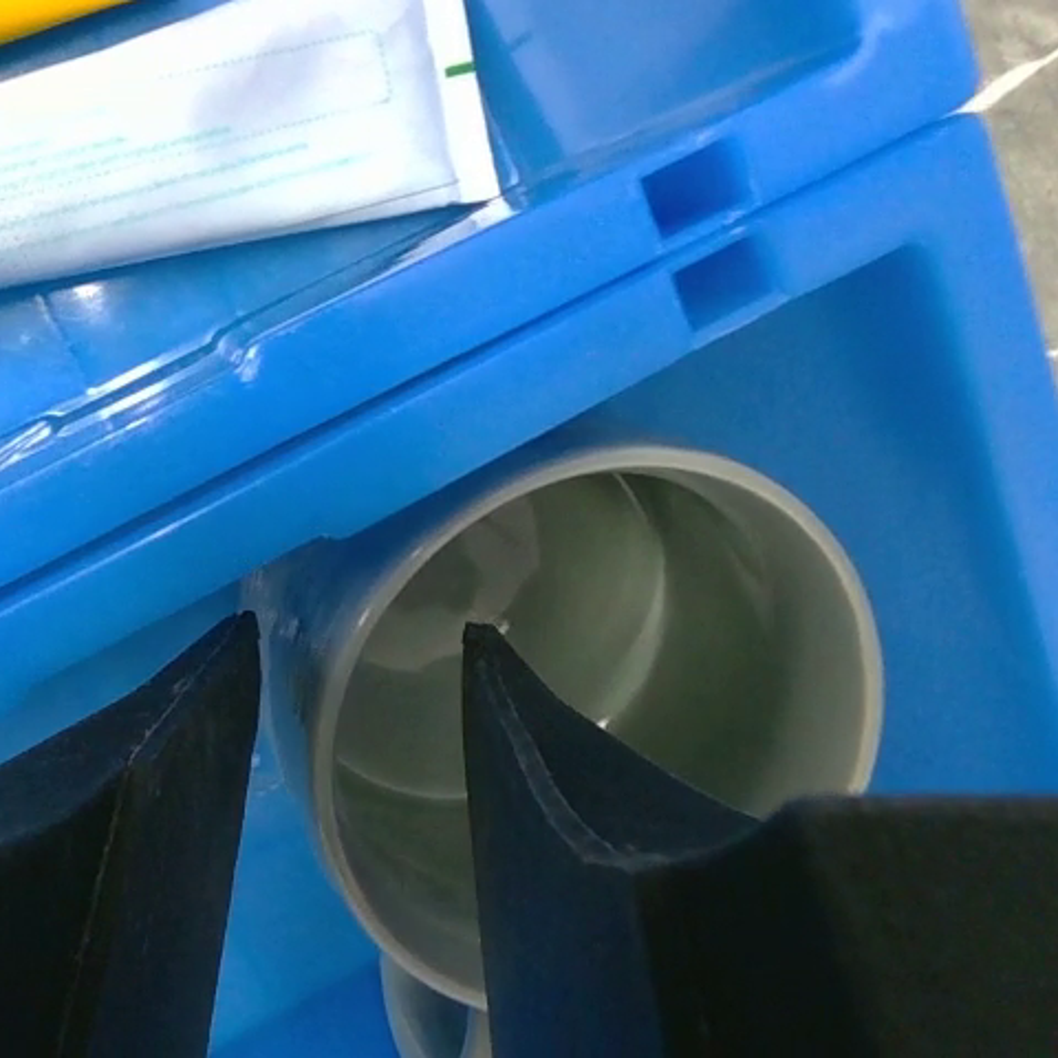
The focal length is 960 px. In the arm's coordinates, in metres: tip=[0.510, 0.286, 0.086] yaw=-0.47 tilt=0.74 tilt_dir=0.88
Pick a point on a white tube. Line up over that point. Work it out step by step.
White tube: pixel (100, 168)
Going straight down, the gripper lands at: (310, 562)
Offset right in the picture ~ -0.039 m
Offset up in the picture ~ 0.078 m
Picture right, in the arm's axes = (cos(yaw), sin(yaw)) = (cos(-0.47), sin(-0.47)) = (0.892, -0.453)
Picture up, in the arm's axes = (-sin(yaw), cos(yaw)) = (0.453, 0.892)
Move = offset right * picture right + offset up * picture up = -0.039 * (0.892, -0.453) + 0.078 * (0.453, 0.892) = (0.001, 0.087) m
Target = tip + move = (0.510, 0.286) + (0.001, 0.087) = (0.511, 0.373) m
Length of the move = sqrt(0.001**2 + 0.087**2) = 0.087 m
Already lined up (within 0.02 m)? 0.087 >= 0.02, so no
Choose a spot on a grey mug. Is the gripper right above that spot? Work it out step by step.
Grey mug: pixel (675, 594)
Going straight down, the gripper lands at: (310, 562)
Offset right in the picture ~ 0.077 m
Offset up in the picture ~ -0.007 m
Picture right, in the arm's axes = (cos(yaw), sin(yaw)) = (cos(-0.47), sin(-0.47)) = (0.892, -0.453)
Picture up, in the arm's axes = (-sin(yaw), cos(yaw)) = (0.453, 0.892)
Move = offset right * picture right + offset up * picture up = 0.077 * (0.892, -0.453) + (-0.007) * (0.453, 0.892) = (0.066, -0.041) m
Target = tip + move = (0.510, 0.286) + (0.066, -0.041) = (0.576, 0.245) m
Length of the move = sqrt(0.066**2 + (-0.041)**2) = 0.078 m
Lined up (within 0.02 m)? 0.078 >= 0.02, so no
